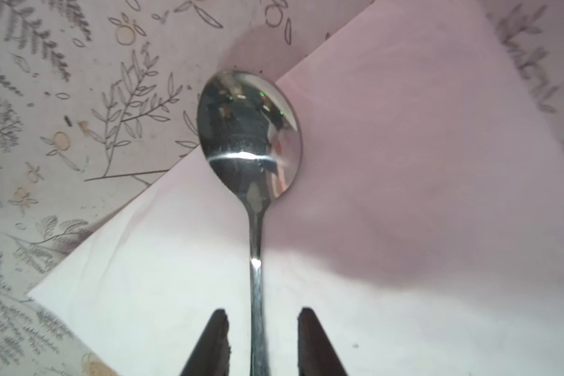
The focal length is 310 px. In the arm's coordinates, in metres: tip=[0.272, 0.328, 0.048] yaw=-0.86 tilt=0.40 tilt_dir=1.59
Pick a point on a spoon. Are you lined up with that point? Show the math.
Spoon: pixel (250, 140)
Where the gripper would land: (282, 276)
Gap right in the image ≈ -0.005 m
Gap up in the image ≈ 0.053 m
Image right, in the arm's axes = (cos(yaw), sin(yaw)) = (cos(-0.86), sin(-0.86)) = (0.652, -0.758)
Image up, in the arm's axes = (-sin(yaw), cos(yaw)) = (0.758, 0.652)
Move = gap right × image right + gap up × image up = -0.005 × (0.652, -0.758) + 0.053 × (0.758, 0.652) = (0.037, 0.038) m
Target = tip + move = (0.272, 0.328) + (0.037, 0.038) = (0.309, 0.366) m
Distance to move = √(0.037² + 0.038²) = 0.053 m
Lined up (within 0.02 m)? 0.053 ≥ 0.02, so no
